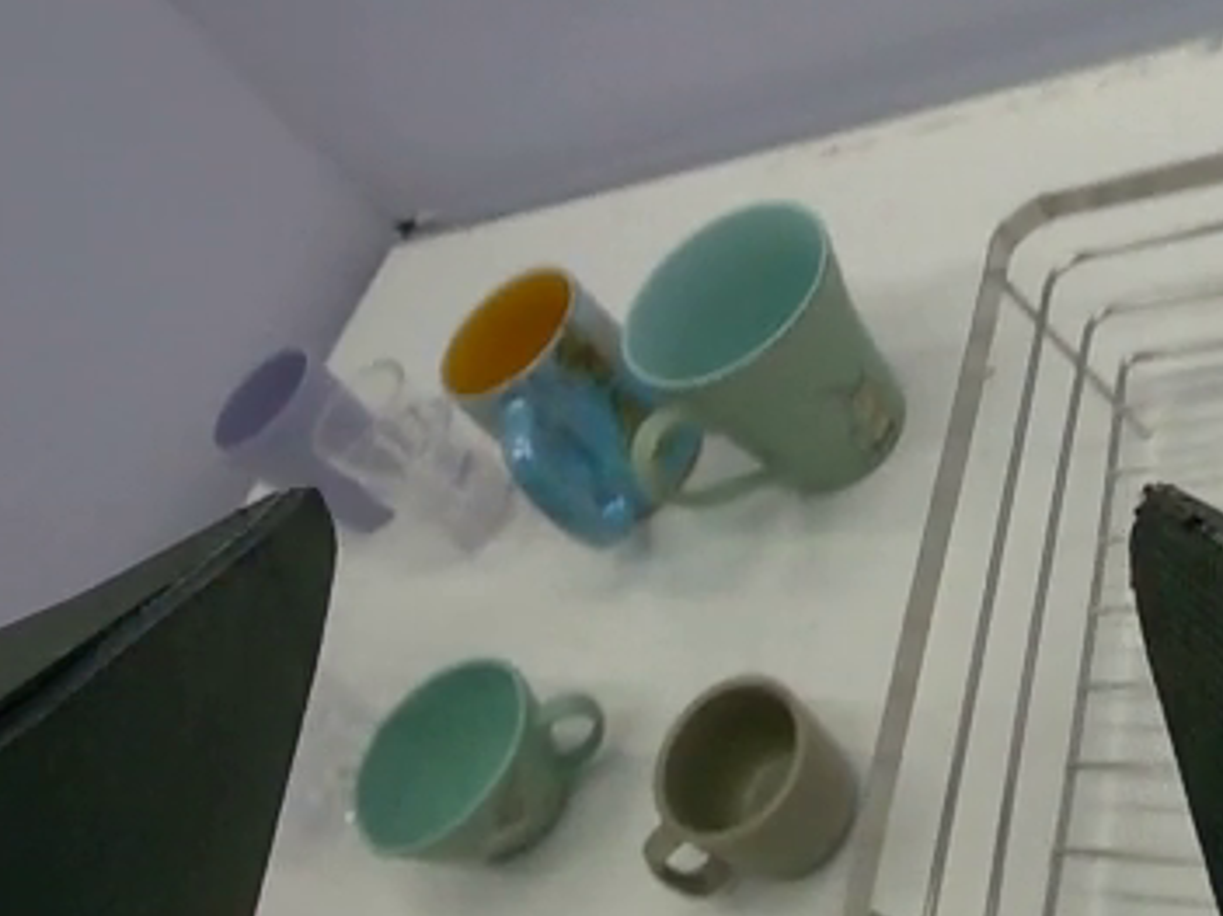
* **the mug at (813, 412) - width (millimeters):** 106
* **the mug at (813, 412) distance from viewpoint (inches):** 23
